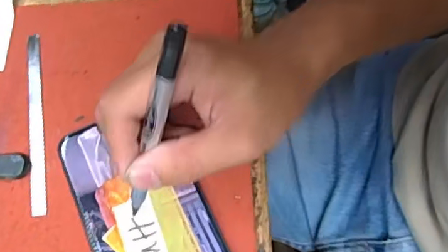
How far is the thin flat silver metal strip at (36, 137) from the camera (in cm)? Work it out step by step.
Edges: (32, 35), (39, 216)
Physical size ≈ 12.3 cm
Size in the image = √((39 − 32)² + (216 − 35)²) = 181 px
Focal length ≈ 500 px
Distance from the camera = focal length × physical size ÷ size in the image = 500 × 12.3 ÷ 181 = 34.0 cm
